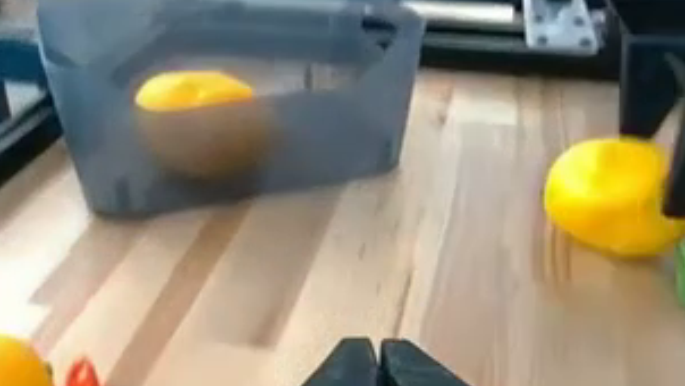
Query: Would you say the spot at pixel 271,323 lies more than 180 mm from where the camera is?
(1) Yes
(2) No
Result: (1) Yes
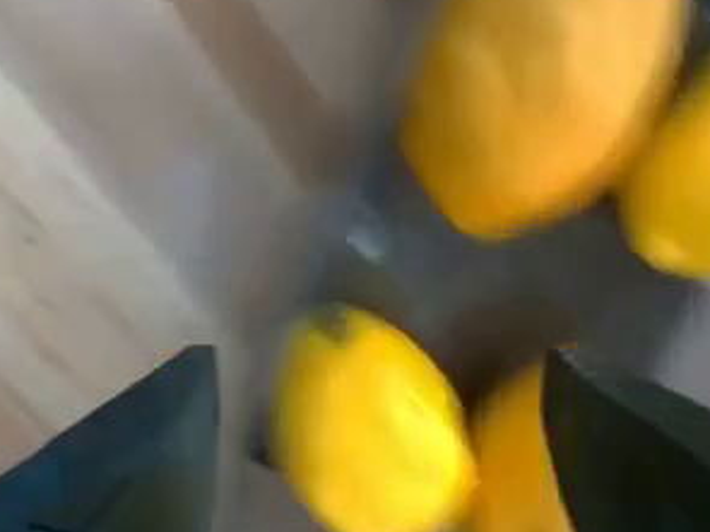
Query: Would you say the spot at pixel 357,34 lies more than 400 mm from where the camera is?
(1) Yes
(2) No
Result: (2) No
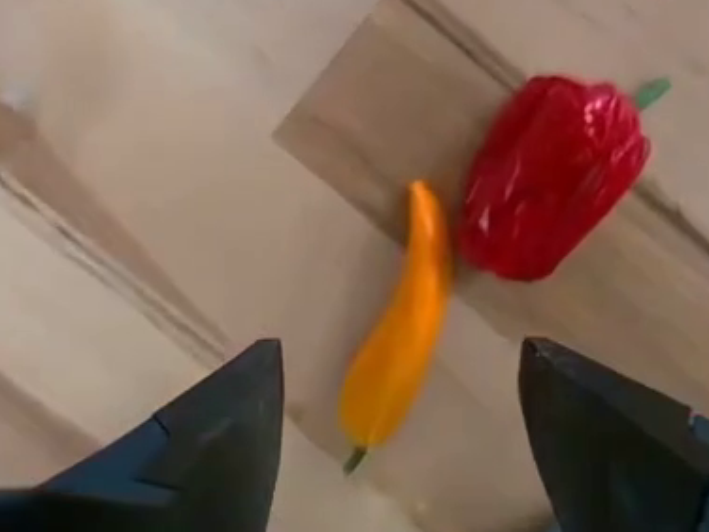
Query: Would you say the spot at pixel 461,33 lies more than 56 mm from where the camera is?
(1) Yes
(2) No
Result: (1) Yes
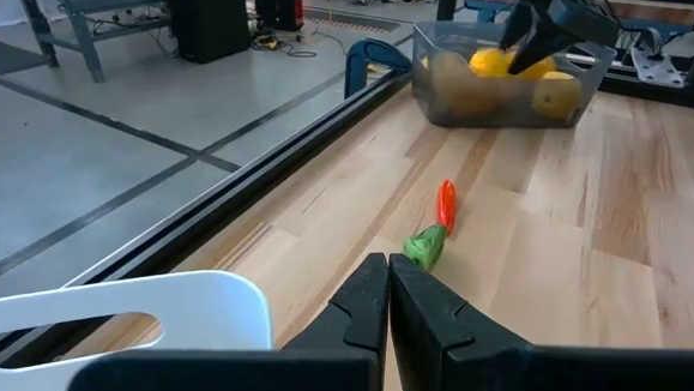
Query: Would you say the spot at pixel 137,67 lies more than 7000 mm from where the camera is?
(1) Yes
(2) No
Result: (2) No
